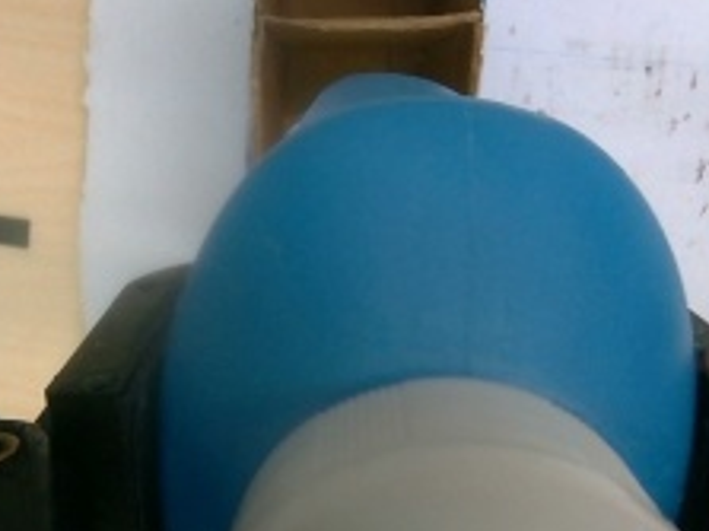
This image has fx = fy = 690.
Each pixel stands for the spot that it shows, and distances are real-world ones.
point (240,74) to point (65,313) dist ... 220 mm
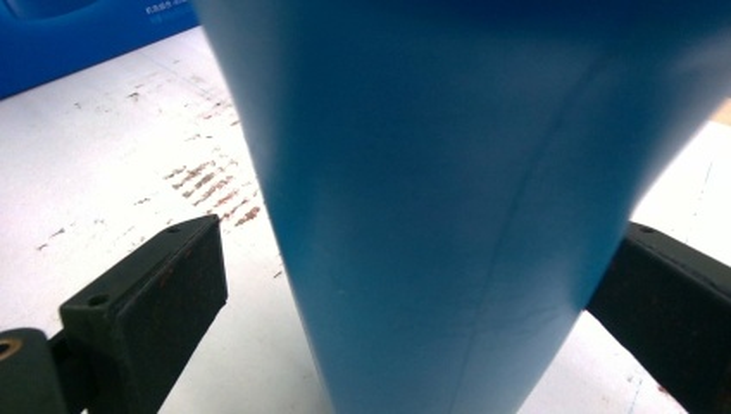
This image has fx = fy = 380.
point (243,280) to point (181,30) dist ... 324 mm
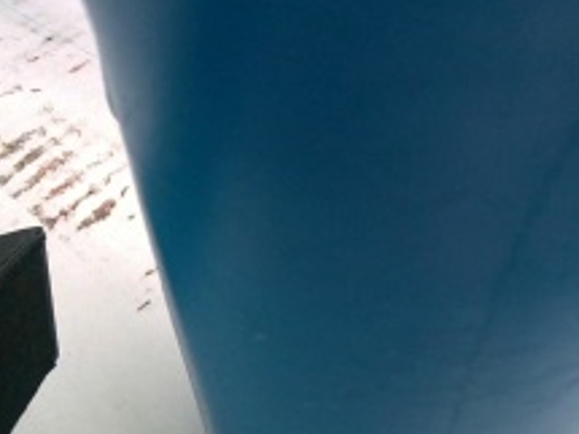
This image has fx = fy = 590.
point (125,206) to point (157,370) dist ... 68 mm
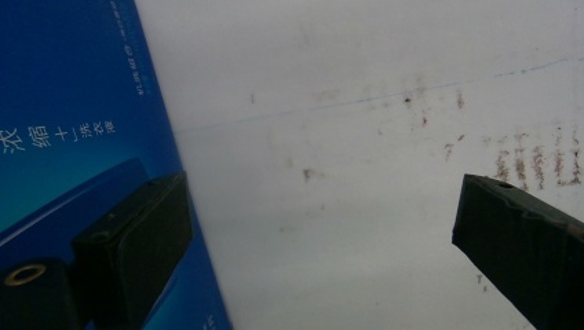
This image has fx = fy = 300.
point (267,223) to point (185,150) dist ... 73 mm
